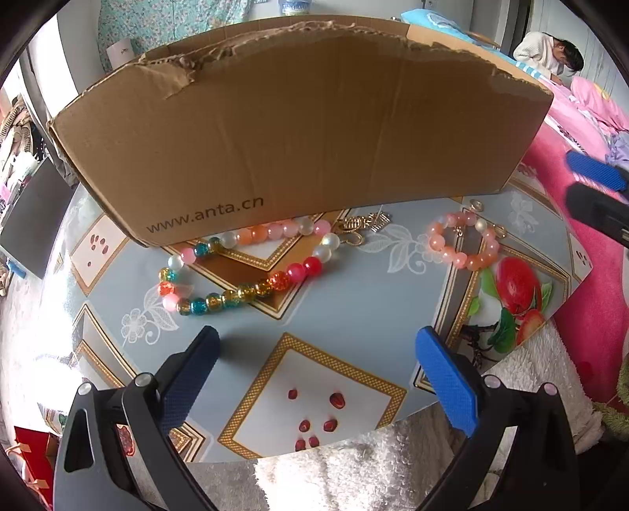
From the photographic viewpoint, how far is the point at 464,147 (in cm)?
11.7

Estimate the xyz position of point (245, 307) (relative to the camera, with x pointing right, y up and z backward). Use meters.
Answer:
(-0.037, -0.023, -0.122)

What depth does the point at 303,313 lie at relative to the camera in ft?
0.40

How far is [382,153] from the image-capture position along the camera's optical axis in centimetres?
11.6

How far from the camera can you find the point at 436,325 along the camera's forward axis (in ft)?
0.38

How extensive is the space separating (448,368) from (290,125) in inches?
4.72

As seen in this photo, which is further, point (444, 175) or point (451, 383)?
point (444, 175)

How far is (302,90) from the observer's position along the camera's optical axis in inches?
3.16

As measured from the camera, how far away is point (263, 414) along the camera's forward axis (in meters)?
0.10

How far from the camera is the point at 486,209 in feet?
0.52

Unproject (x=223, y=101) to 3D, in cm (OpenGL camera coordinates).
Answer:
(-3.6, 6.4, -7.4)

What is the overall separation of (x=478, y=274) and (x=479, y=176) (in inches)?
3.03

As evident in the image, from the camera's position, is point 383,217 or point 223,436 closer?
point 223,436

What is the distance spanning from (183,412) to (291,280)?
0.271 feet

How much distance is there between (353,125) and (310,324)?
0.10 metres

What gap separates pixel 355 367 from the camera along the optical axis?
107 millimetres

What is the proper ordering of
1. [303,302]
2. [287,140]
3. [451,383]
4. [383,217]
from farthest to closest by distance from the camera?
1. [383,217]
2. [303,302]
3. [287,140]
4. [451,383]

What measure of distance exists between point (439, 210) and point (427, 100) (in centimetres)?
8.6

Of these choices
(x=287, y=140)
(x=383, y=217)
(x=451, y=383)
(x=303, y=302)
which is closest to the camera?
(x=451, y=383)

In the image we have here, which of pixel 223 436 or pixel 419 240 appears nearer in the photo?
pixel 223 436

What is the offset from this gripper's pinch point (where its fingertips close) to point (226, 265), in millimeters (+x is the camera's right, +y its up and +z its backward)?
(-51, 34, -4)

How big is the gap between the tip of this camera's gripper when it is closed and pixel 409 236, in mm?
81

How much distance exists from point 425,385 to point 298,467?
8.4 centimetres

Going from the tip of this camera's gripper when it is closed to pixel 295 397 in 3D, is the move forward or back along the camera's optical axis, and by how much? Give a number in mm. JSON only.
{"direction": "back", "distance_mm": 30}

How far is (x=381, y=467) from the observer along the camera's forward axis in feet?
0.30

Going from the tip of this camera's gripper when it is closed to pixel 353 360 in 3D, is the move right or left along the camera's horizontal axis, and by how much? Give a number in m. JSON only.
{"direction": "right", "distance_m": 0.019}

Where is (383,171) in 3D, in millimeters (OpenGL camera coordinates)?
(40, 54, -129)
